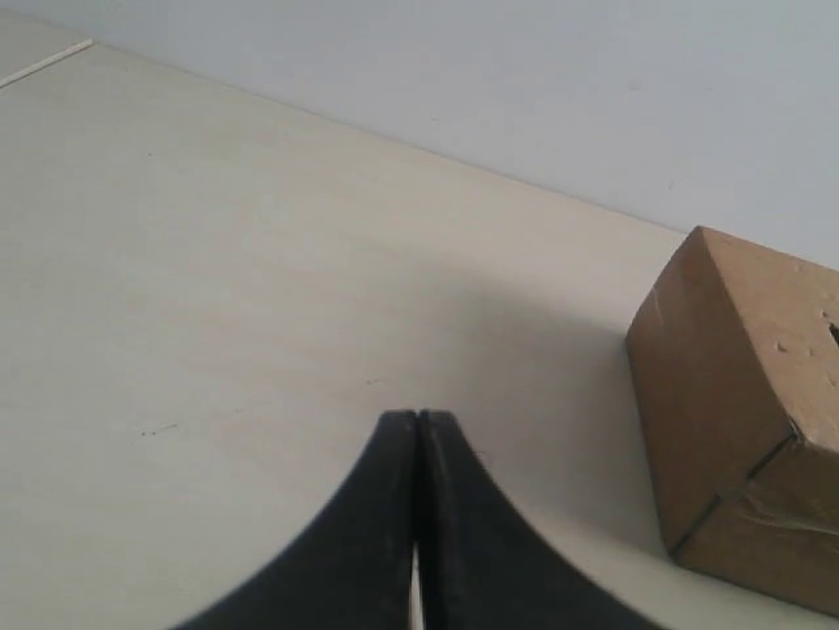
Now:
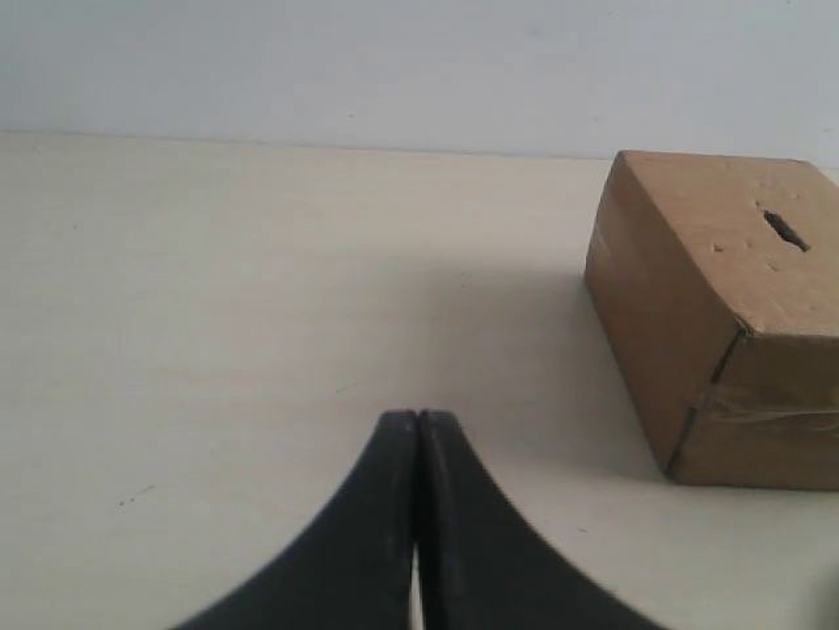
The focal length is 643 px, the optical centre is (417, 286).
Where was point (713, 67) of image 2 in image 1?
[798, 168]
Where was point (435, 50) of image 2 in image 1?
[533, 81]
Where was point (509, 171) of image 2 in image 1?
[572, 215]
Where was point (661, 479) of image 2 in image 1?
[665, 557]
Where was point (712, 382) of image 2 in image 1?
[747, 477]
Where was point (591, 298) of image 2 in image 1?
[629, 361]
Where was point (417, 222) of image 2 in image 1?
[474, 241]
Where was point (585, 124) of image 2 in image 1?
[657, 189]
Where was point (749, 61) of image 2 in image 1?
[835, 171]
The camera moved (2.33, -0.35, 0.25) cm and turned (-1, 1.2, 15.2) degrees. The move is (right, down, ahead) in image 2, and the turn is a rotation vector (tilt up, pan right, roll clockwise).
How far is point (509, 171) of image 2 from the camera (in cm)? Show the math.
In image 1: (572, 215)
Lens distortion: small
Corrected for the turn = (572, 215) rotated by (1, -1.2, -15.2) degrees = (533, 168)
Parallax in x = 533 − 509 = 24 px
Pixels from centre = 533 − 417 = 116 px
Depth = (focal length × move right − pixels from centre × move ahead) ÷ parallax = (643 × 2.33 − 116 × 0.25) ÷ 24 = (1498.19 − 29) ÷ 24 = 1469.19 ÷ 24 = 61.2 cm
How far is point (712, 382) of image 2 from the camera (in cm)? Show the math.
In image 1: (747, 477)
Lens distortion: small
Corrected for the turn = (747, 477) rotated by (1, -1.2, -15.2) degrees = (765, 373)
Parallax in x = 765 − 712 = 53 px
Pixels from centre = 765 − 417 = 348 px
Depth = (focal length × move right − pixels from centre × move ahead) ÷ parallax = (643 × 2.33 − 348 × 0.25) ÷ 53 = (1498.19 − 87) ÷ 53 = 1411.19 ÷ 53 = 26.6 cm
